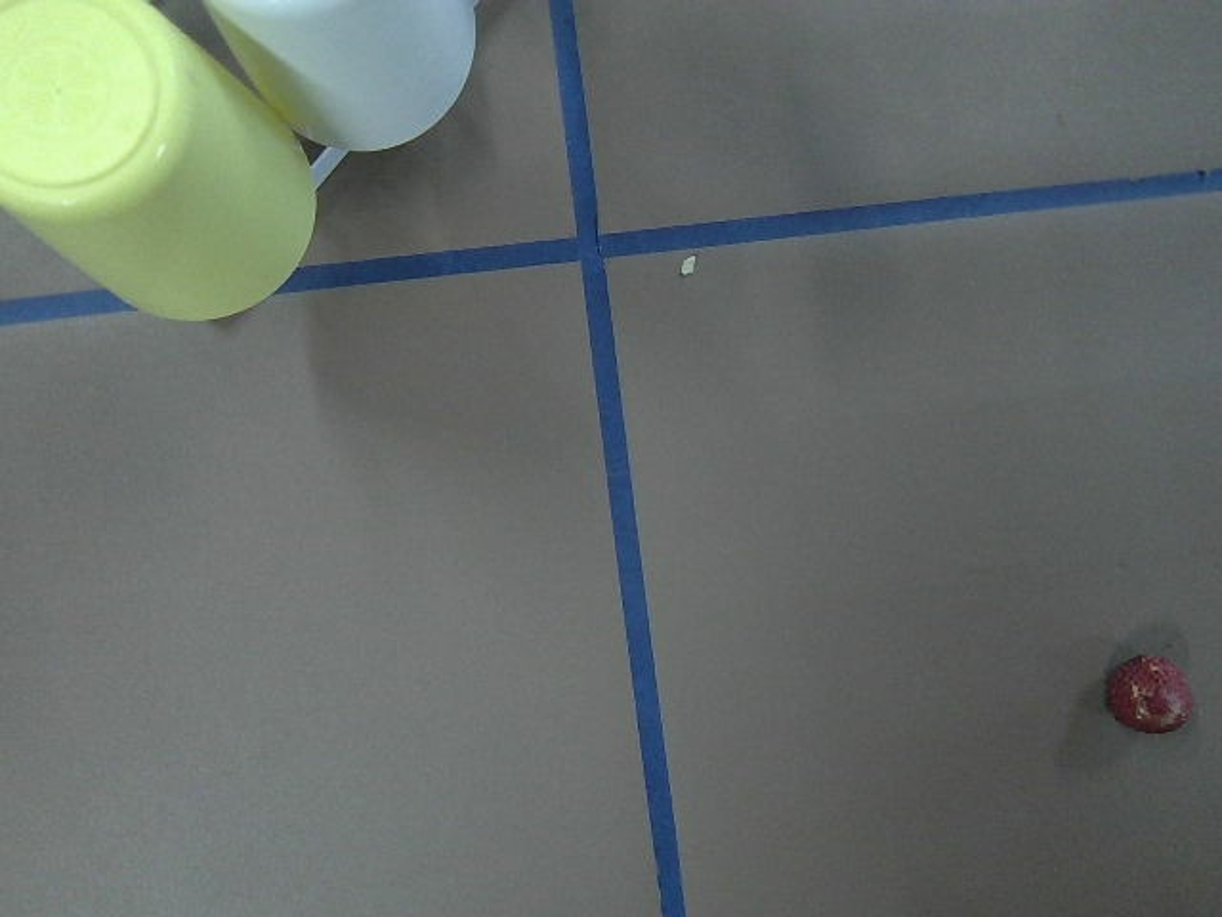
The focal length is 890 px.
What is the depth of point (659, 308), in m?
0.363
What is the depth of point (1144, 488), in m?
0.373
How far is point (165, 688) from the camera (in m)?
0.349
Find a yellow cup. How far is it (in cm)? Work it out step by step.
Location: (146, 163)
Edge pixels: (55, 247), (210, 58)
Span in the image = √((210 - 55)² + (247 - 58)²) = 244 px
True span ≈ 6.0 cm
Depth = focal length · true span / span in the image = 890 · 6.0 / 244 = 21.9 cm
